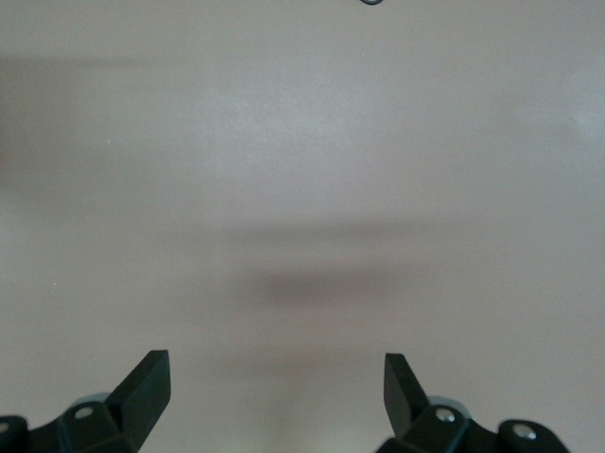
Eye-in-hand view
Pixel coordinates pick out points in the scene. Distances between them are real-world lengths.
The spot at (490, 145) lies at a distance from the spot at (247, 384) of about 545 millimeters.
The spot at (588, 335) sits 602 millimeters from the camera.
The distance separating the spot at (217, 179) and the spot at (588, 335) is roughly 656 millimeters.
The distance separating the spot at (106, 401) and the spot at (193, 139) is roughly 481 millimeters.
